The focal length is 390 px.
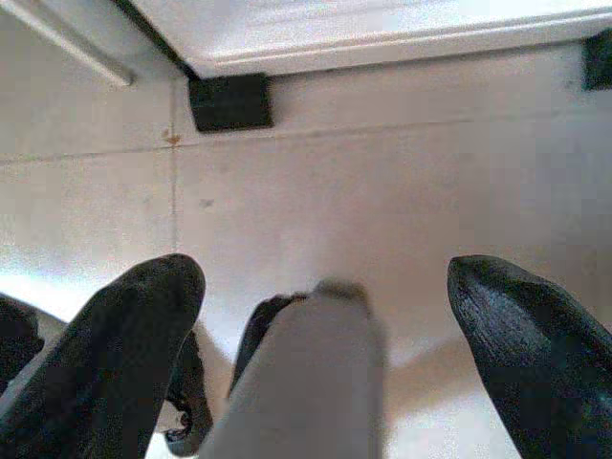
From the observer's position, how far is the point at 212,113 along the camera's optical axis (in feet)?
1.826

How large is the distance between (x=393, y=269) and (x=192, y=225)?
301mm

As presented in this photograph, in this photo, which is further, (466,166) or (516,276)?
(466,166)

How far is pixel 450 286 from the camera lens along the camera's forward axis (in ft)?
0.326

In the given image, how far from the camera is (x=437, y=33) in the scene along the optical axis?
0.454 metres

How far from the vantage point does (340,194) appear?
0.535m

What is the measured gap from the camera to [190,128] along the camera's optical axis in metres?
0.586

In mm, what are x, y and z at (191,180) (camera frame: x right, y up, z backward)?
(-171, 69, -586)

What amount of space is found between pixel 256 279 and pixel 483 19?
43.1cm

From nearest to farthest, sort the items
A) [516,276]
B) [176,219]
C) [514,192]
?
[516,276], [514,192], [176,219]

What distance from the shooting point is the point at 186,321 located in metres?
0.095

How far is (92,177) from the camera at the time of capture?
0.630m

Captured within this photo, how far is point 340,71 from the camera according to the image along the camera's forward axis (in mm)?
533

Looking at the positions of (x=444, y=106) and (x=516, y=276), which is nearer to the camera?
(x=516, y=276)

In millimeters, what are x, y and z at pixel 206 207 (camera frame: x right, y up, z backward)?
(-148, 27, -581)

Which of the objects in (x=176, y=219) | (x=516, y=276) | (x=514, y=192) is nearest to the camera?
(x=516, y=276)

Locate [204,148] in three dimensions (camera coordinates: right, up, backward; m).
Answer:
(-0.151, 0.116, -0.581)

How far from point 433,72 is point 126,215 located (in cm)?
49.8

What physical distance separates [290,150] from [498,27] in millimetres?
293

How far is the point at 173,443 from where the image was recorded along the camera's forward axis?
0.562m

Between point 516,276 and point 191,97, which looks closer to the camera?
point 516,276

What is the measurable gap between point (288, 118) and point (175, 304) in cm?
49.4

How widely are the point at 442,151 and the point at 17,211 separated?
701mm
